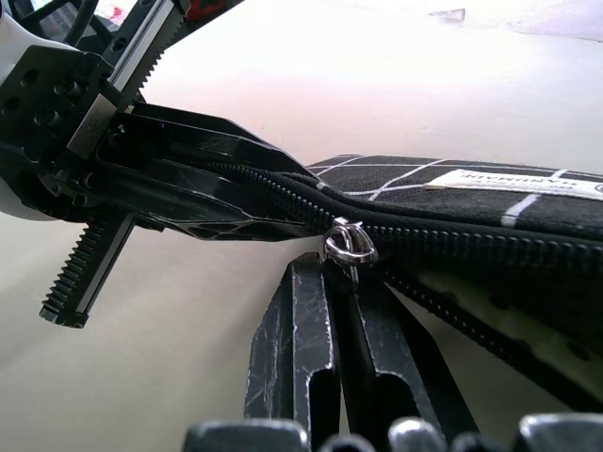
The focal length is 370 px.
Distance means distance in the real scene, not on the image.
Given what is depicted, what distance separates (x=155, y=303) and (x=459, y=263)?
0.547 ft

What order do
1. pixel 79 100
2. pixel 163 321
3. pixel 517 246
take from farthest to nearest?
1. pixel 163 321
2. pixel 79 100
3. pixel 517 246

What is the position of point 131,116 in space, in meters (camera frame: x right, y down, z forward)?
(-0.050, -0.033, 0.111)

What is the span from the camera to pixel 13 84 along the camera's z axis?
100 mm

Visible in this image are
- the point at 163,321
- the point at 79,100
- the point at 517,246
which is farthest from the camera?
the point at 163,321

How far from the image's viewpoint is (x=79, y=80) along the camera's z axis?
0.100m

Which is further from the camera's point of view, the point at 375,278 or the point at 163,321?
the point at 163,321

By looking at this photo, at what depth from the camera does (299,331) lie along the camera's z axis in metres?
0.063

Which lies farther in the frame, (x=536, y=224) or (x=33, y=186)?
(x=33, y=186)

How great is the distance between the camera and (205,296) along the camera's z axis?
18.7cm

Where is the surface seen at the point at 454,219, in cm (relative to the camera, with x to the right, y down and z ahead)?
(3.1, -0.1, 7.3)

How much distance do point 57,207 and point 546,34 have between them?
0.888 ft

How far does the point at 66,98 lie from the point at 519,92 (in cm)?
20.9

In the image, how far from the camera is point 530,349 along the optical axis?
2.72 inches

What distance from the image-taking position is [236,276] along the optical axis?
0.187 meters

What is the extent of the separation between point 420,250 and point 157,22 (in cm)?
10.2

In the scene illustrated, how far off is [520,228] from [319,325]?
41 mm

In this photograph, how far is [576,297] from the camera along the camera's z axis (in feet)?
0.217

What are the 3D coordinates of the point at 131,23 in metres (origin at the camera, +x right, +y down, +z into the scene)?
(-0.049, -0.060, 0.109)

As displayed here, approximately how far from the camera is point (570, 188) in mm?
78

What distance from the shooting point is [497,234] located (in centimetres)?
6.6

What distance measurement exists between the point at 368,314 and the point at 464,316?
2.2cm
